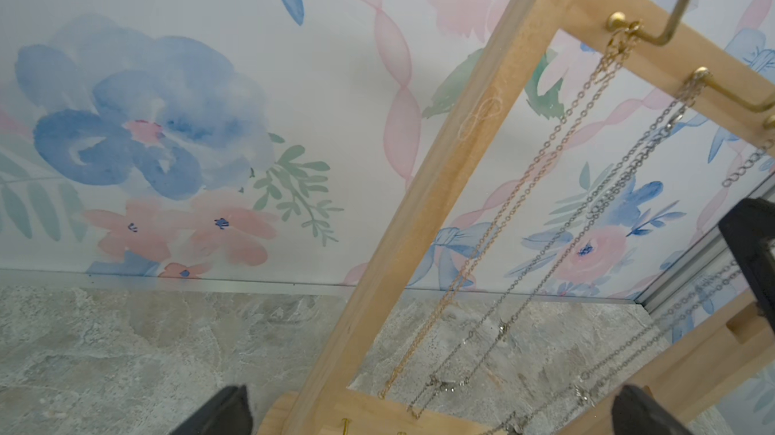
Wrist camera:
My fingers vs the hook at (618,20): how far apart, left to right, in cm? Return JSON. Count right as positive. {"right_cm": 6.3}
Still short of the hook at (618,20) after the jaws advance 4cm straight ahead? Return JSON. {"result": true}
